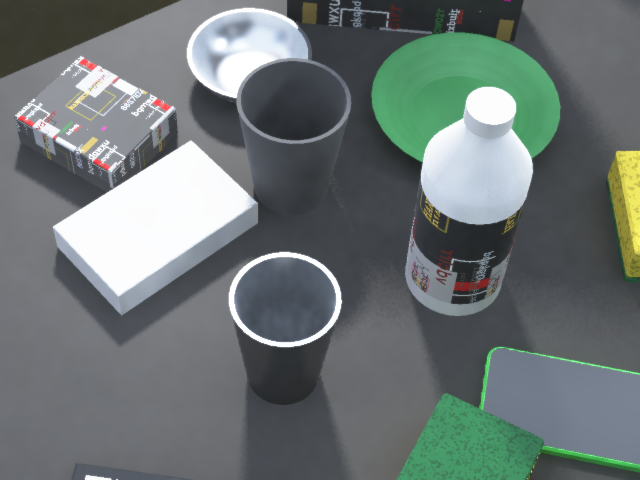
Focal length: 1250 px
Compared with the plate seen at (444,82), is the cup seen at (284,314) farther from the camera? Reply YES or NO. NO
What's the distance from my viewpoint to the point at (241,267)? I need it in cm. Approximately 88.9 cm.
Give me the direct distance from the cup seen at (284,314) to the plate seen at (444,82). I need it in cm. 27.3 cm
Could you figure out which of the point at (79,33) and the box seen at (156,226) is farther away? The point at (79,33), I'd say.
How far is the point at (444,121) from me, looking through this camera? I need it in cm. The depth is 97.2 cm.
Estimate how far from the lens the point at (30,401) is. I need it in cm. Roughly 82.0 cm from the viewpoint.
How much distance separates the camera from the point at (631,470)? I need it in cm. I'd say 80.6 cm.
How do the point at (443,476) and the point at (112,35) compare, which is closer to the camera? The point at (443,476), it seems.
